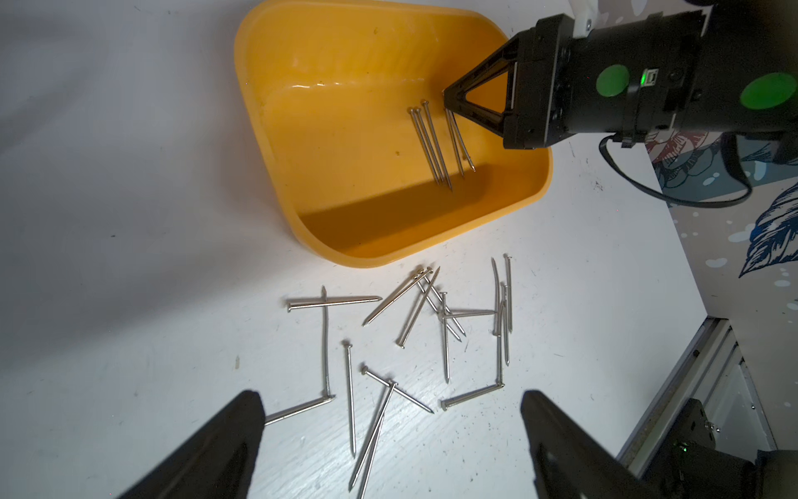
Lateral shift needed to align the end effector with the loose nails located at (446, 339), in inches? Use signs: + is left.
-1.8
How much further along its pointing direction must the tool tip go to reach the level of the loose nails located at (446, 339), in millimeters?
124
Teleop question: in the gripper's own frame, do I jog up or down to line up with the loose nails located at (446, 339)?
down
